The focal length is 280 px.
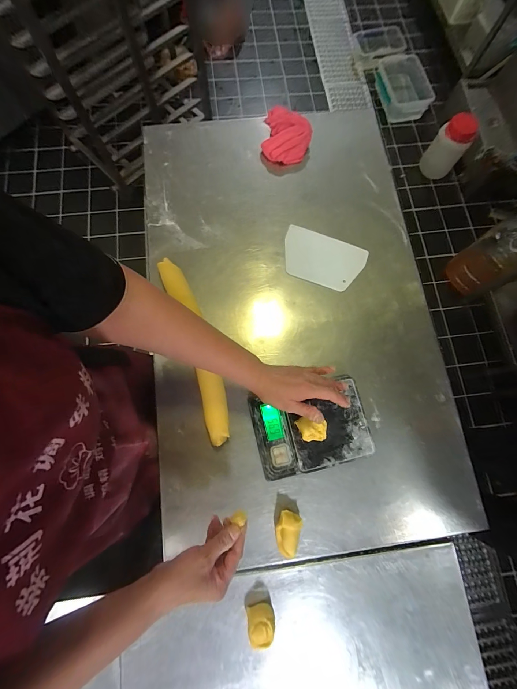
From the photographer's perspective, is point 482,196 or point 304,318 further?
point 482,196

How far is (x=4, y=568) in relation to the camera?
20.2cm

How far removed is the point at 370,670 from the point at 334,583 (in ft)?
0.423

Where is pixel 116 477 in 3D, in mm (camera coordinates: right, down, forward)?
(-199, 188, 401)

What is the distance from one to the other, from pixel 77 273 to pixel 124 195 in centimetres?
144.1

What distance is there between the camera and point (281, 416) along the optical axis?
0.533 metres

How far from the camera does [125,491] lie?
1.397 feet

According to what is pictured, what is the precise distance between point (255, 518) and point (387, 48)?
8.128ft

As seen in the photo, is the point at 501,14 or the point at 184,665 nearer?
the point at 184,665

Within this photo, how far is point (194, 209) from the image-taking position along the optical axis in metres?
0.655

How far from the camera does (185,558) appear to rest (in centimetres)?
35.5

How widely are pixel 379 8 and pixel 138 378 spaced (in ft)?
8.569

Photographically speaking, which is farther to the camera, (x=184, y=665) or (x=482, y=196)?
(x=482, y=196)

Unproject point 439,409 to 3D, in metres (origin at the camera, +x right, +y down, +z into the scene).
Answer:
(0.360, 0.128, 0.563)

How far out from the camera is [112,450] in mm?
363

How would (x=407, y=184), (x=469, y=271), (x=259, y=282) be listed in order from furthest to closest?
(x=407, y=184) → (x=469, y=271) → (x=259, y=282)

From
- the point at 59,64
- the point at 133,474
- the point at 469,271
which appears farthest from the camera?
the point at 469,271

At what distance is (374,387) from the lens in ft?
1.866

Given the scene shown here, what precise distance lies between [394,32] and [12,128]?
7.037 ft

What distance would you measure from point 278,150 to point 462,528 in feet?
2.858

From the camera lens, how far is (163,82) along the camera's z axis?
1.409 meters

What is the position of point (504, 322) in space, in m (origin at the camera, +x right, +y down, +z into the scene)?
(1.027, -0.093, 1.187)

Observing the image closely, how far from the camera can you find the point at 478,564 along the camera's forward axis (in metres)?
1.130
